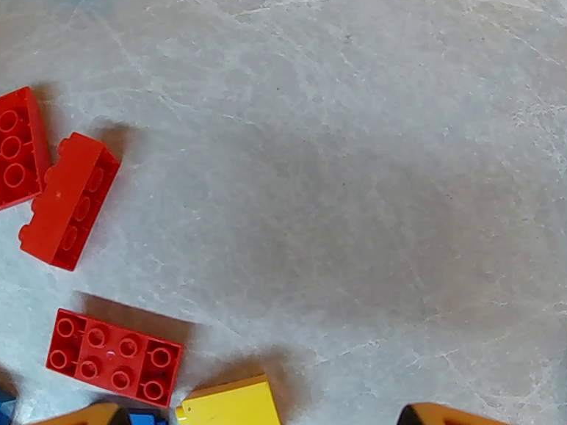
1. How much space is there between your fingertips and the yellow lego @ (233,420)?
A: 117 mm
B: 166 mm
A
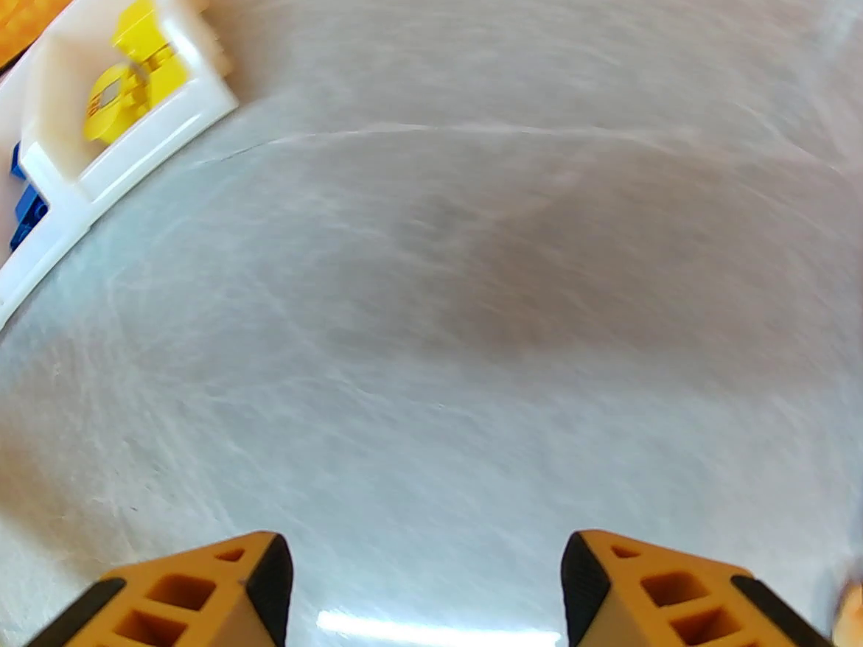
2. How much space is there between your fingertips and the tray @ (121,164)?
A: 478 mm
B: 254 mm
B
